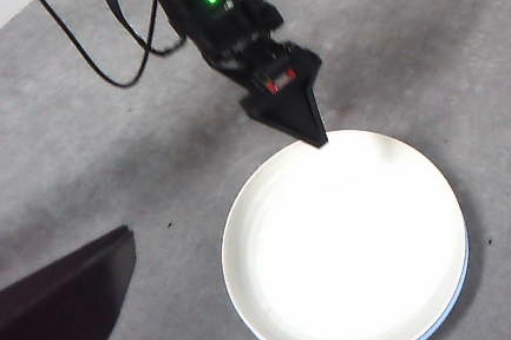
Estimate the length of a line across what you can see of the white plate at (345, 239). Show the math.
Physical span ~ 20.0 cm
Edge pixels: (227, 285), (462, 218)
Apparent span = sqrt((462 - 227)**2 + (285 - 218)**2) = 244 px
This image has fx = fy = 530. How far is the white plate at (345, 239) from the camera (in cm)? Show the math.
Depth = focal length * physical span / apparent span = 530 * 20.0 / 244 = 43.4 cm
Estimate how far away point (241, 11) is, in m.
0.349
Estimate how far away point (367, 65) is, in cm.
59.0
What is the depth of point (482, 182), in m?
0.475
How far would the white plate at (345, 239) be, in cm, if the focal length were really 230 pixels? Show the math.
Depth = focal length * physical span / apparent span = 230 * 20.0 / 244 = 18.9 cm
